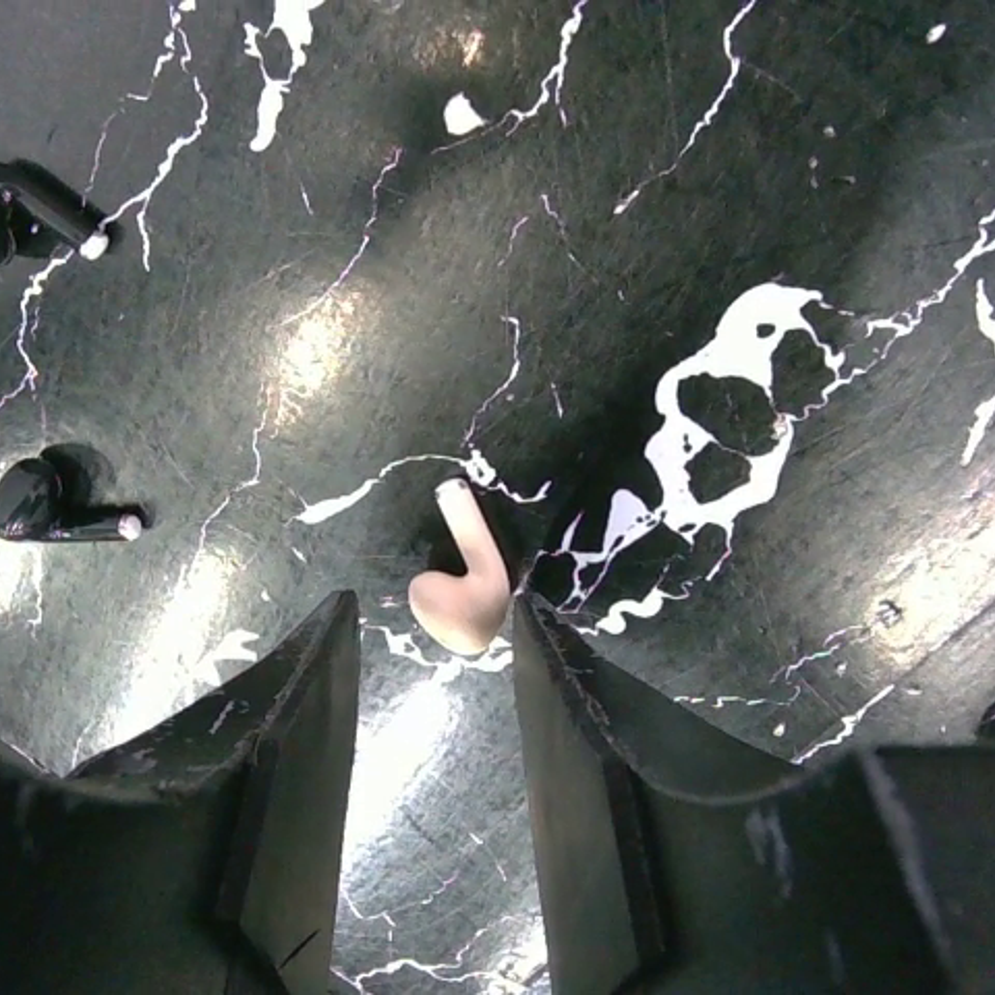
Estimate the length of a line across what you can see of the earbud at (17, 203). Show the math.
Real size ≈ 1.6 cm
Edge pixels: (17, 162), (17, 251)
Size in pixels = 251 - 162 = 89 px
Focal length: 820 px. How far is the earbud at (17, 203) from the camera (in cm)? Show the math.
Distance from the camera = focal length × real size / size in pixels = 820 × 1.6 / 89 = 14.7 cm
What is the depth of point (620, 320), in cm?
12.9
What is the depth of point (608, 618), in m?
0.151
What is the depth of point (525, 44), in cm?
11.7
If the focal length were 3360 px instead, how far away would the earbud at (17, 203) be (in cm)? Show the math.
Distance from the camera = focal length × real size / size in pixels = 3360 × 1.6 / 89 = 60.4 cm
